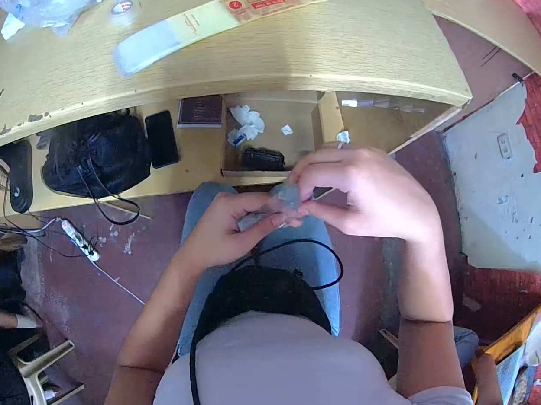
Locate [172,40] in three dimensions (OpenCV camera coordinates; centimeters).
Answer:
(-9.9, -17.5, 23.2)

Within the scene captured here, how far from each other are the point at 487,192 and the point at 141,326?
64.90 inches

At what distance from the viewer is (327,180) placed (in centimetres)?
23.5

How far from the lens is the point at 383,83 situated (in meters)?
0.269

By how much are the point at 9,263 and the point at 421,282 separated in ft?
6.065

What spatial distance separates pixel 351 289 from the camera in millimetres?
1192

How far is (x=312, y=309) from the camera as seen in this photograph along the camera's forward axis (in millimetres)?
427

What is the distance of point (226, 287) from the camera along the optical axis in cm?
41.7

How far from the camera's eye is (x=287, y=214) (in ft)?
0.997

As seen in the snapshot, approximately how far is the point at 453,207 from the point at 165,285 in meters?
1.756

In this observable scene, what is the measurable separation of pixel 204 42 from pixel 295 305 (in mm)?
405

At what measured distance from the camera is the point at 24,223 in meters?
0.974

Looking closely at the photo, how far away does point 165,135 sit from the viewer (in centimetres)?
70.5

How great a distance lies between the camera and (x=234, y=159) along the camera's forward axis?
70.3 cm

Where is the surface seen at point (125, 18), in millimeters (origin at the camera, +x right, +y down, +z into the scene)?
(-176, -240, 241)

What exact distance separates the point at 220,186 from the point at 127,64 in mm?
448

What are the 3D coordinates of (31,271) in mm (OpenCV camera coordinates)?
(-1356, 389, 1018)
